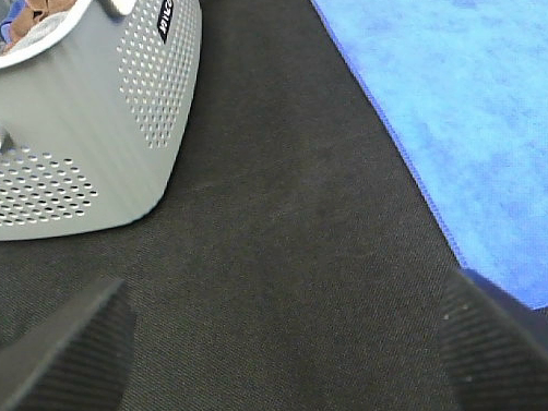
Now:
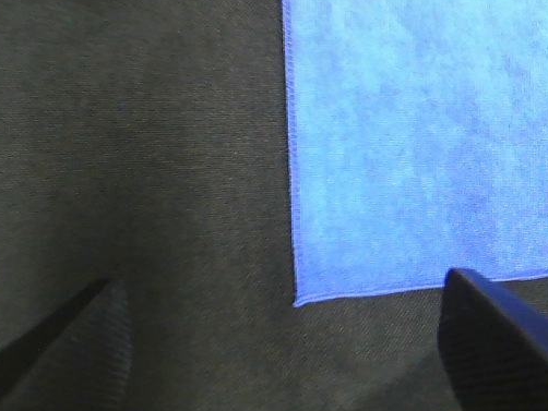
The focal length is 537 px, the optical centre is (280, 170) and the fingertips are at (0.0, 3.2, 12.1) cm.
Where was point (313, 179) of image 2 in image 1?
[464, 232]
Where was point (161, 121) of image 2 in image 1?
[337, 232]
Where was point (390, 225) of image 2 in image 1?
out of view
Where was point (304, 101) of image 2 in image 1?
[433, 186]
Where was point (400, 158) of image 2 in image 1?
[533, 195]
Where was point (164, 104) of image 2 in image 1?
[335, 222]
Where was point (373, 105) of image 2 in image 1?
[491, 168]
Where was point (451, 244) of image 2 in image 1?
out of view
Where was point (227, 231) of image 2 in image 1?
[412, 289]
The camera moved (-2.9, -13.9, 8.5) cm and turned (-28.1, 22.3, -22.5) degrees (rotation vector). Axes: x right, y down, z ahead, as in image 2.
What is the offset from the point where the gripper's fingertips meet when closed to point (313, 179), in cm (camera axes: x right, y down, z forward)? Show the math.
Match in image 1: (464, 232)
Lens distortion: small
Without the rotation = (464, 232) rotated by (28.1, -22.3, 22.5) degrees = (268, -8)
Parallax in y = -8 - 179 = -187 px
Pixels from centre = -8 - 170 = -178 px
Depth = (focal length * move down - pixels from centre * move ahead) / parallax = (537 * (-13.9) - (-178) * 8.5) / (-187) = (-7464.3 - (-1513)) / (-187) = -5951.3 / (-187) = 31.8 cm
Right of the camera = (x - centre x) * depth / focal length = (313 - 280) * 31.8 / 537 = 2.0 cm
Down from the camera = (y - centre y) * depth / focal length = (179 - 170) * 31.8 / 537 = 0.5 cm
Offset = (right, down, depth) - fingertips = (2.0, 0.5, 31.8) - (0.0, 3.2, 12.1) = (2.0, -2.7, 19.7) cm
If I closed now, would that point be between the fingertips? no
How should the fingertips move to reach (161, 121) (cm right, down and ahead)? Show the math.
Match in image 1: (337, 232)
Lens distortion: small
Without the rotation = (337, 232) rotated by (28.1, -22.3, 22.5) degrees = (147, -67)
Parallax in y = -67 - 121 = -188 px
Pixels from centre = -67 - 170 = -237 px
Depth = (focal length * move down - pixels from centre * move ahead) / parallax = (537 * (-13.9) - (-237) * 8.5) / (-188) = (-7464.3 - (-2014.5)) / (-188) = -5449.8 / (-188) = 29.0 cm
Right of the camera = (x - centre x) * depth / focal length = (161 - 280) * 29.0 / 537 = -6.4 cm
Down from the camera = (y - centre y) * depth / focal length = (121 - 170) * 29.0 / 537 = -2.6 cm
Offset = (right, down, depth) - fingertips = (-6.4, -2.6, 29.0) - (0.0, 3.2, 12.1) = (-6.4, -5.8, 16.9) cm
If I closed now, would that point be between the fingertips? no
